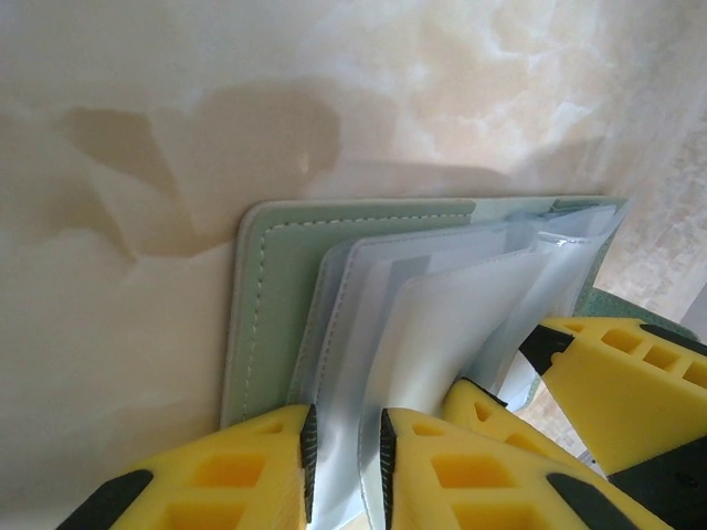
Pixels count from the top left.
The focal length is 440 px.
Between the point at column 42, row 363 and the point at column 329, row 380, how much farther out is the latter in centimetres?
Answer:
3.3
Compute the norm of the vector from the point at column 525, row 33 to the desk seen at column 331, row 66. [centimetres]
Answer:
5.0
Tell me the distance from the viewpoint to the desk seen at column 331, row 66. [centimetres]
Answer:
6.6
Can you estimate how far the card holder seen at column 260, row 287 is from the point at column 304, row 157 in centimetres?
Answer:
2.3
Along the viewing direction, how far away is the card holder seen at column 260, row 287 in centimetres?
Answer:
7.5
Which one is closer to the lens, the point at column 541, row 98 or the point at column 246, row 134, in this image?
Answer:
point at column 246, row 134
